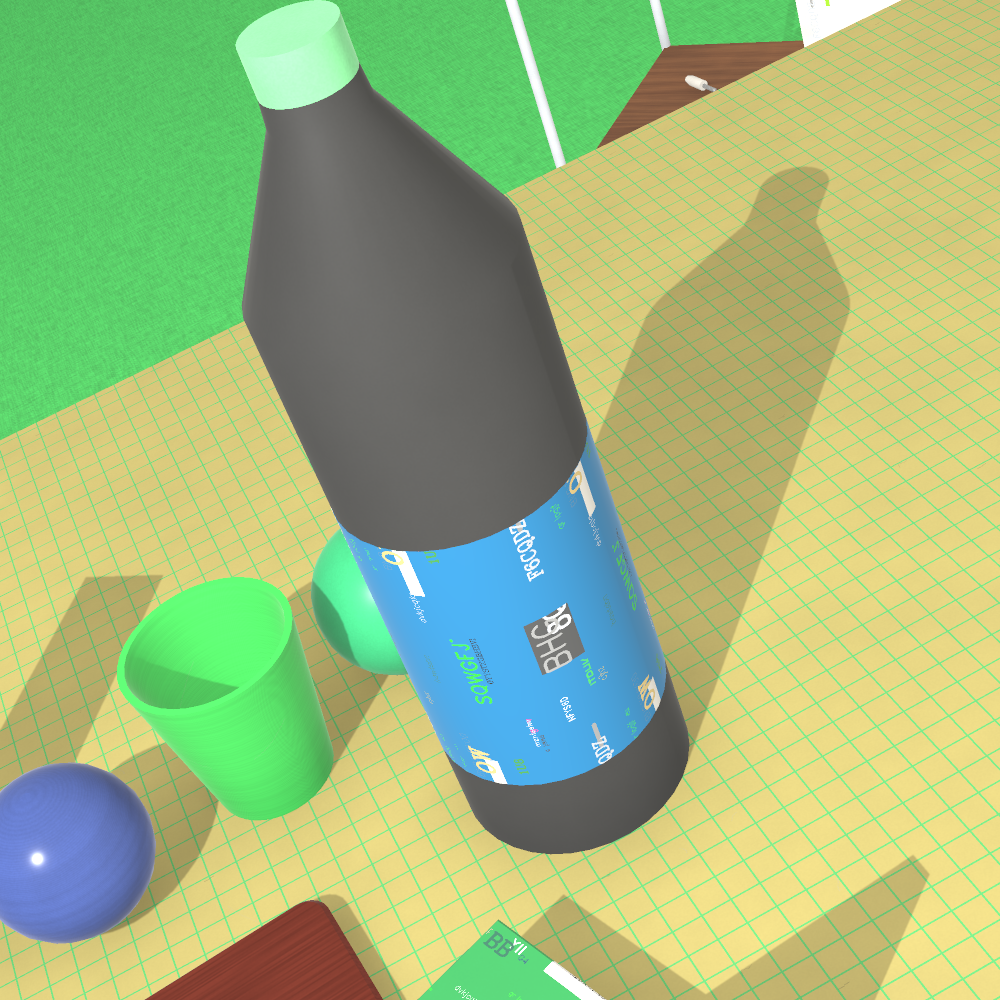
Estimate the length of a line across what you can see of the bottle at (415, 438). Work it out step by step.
Actual size ≈ 8.5 cm
Edges: (320, 483), (569, 368)
Apparent size = √((569 − 320)² + (483 − 368)²) = 274 px
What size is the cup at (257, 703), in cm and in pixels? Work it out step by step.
Actual size ≈ 9.4 cm
Edges: (164, 602), (326, 779)
Apparent size = √((326 − 164)² + (779 − 602)²) = 240 px
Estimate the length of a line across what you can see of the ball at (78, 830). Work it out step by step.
Actual size ≈ 6.4 cm
Edges: (78, 763), (78, 940)
Apparent size = 940 − 763 = 177 px
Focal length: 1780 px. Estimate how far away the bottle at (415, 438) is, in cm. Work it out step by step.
Depth = focal length × actual size ÷ apparent size = 1780 × 8.5 ÷ 274 = 55.2 cm
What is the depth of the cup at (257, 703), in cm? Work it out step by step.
Depth = focal length × actual size ÷ apparent size = 1780 × 9.4 ÷ 240 = 69.7 cm
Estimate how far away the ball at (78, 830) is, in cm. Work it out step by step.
Depth = focal length × actual size ÷ apparent size = 1780 × 6.4 ÷ 177 = 64.4 cm
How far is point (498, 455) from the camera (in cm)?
53.0
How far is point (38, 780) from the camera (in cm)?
65.5
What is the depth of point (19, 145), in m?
3.35
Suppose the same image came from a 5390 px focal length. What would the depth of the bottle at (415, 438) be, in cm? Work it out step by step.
Depth = focal length × actual size ÷ apparent size = 5390 × 8.5 ÷ 274 = 167.2 cm
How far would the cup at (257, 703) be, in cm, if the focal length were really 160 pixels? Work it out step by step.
Depth = focal length × actual size ÷ apparent size = 160 × 9.4 ÷ 240 = 6.3 cm
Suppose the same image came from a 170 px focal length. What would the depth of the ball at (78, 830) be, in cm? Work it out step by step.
Depth = focal length × actual size ÷ apparent size = 170 × 6.4 ÷ 177 = 6.1 cm
